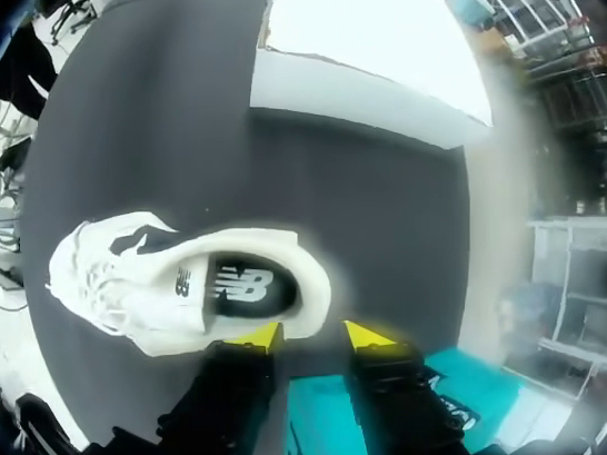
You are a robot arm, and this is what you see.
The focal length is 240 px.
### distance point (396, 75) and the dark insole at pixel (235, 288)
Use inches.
Approximately 9.4 inches.

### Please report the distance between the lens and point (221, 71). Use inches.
8.9 inches from the camera.

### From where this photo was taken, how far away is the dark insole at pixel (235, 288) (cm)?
I'd estimate 19.0 centimetres.

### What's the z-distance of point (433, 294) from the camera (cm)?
Point (433, 294) sits about 28.9 centimetres away.

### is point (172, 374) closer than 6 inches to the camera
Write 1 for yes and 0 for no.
0

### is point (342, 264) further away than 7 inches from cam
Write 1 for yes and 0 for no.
1

